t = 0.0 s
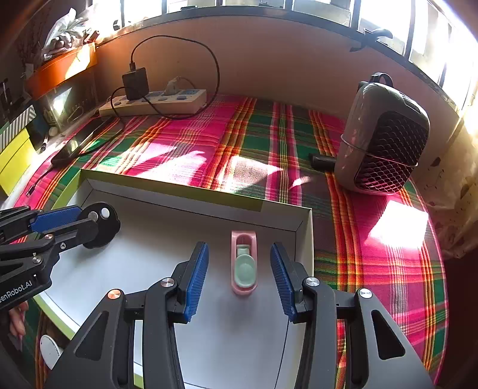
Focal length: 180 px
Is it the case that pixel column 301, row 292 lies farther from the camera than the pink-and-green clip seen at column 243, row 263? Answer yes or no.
No
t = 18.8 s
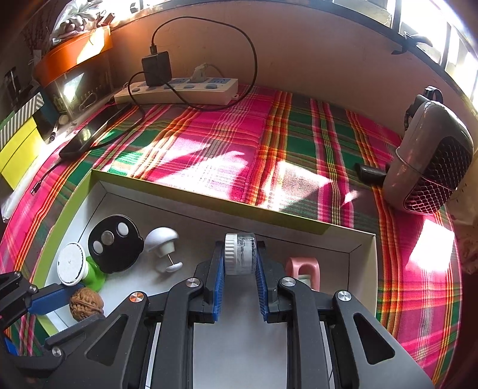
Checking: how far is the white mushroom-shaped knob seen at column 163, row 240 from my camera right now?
0.111 meters
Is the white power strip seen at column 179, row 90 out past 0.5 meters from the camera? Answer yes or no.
No
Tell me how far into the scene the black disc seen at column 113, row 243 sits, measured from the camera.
0.106 meters
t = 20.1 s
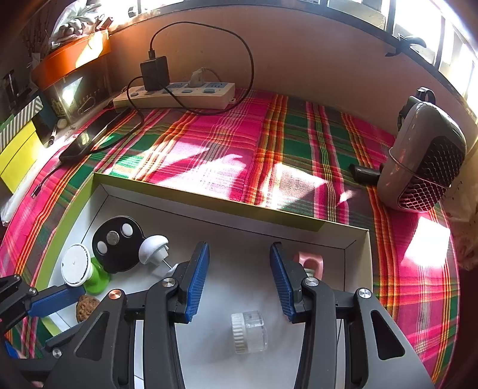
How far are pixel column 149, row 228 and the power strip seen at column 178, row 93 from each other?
0.243 meters
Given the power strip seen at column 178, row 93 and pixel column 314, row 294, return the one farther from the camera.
The power strip seen at column 178, row 93
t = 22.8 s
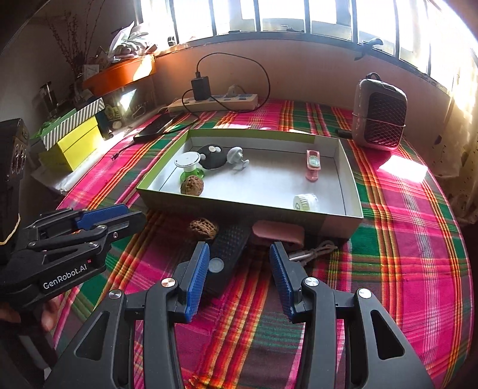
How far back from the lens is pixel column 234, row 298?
0.138 meters
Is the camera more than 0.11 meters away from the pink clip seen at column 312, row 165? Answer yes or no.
Yes
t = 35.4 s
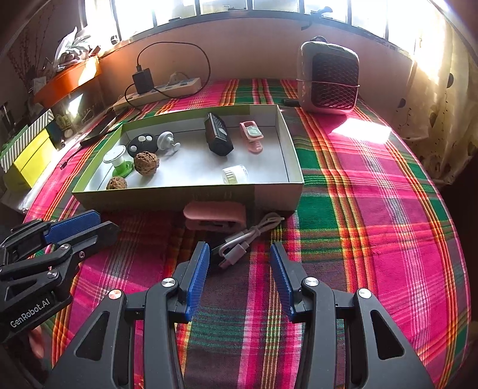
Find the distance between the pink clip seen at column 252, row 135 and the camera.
0.194 meters
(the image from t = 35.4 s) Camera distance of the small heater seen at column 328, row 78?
0.217 meters
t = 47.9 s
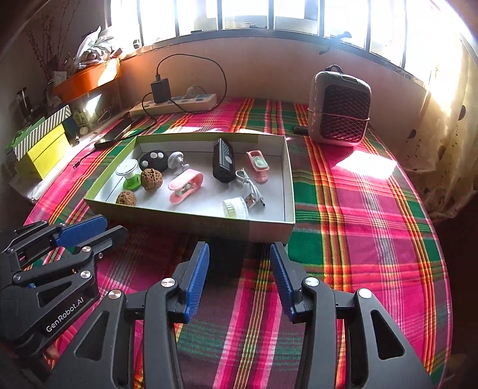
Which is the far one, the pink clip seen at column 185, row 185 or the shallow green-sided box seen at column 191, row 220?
The pink clip
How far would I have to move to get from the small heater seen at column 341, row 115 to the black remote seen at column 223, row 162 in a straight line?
0.208 meters
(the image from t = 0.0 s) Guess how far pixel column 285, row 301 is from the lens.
0.077 meters
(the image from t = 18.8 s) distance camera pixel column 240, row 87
0.308 meters
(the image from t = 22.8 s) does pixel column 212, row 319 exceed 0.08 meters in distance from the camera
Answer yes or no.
Yes
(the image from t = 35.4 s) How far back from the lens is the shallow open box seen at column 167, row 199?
0.148 meters
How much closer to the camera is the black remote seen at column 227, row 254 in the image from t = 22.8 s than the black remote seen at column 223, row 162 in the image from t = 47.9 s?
0.068 meters
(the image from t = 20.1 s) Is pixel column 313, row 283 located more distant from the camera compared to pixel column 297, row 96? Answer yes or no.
No
